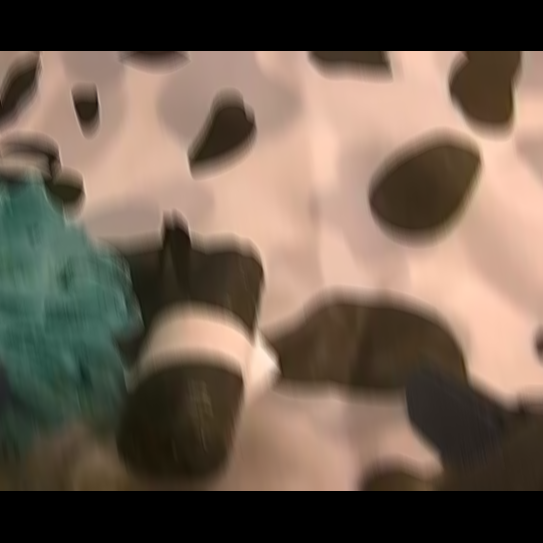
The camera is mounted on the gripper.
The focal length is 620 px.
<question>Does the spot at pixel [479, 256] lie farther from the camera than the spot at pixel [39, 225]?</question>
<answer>yes</answer>
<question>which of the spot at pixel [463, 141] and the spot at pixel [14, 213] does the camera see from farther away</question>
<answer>The spot at pixel [463, 141] is the farther one.</answer>
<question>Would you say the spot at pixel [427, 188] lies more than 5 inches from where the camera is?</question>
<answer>yes</answer>
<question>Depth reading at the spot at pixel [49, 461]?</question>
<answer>I'd say 8.6 inches.</answer>
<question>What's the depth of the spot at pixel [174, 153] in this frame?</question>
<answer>I'd say 12.2 inches.</answer>
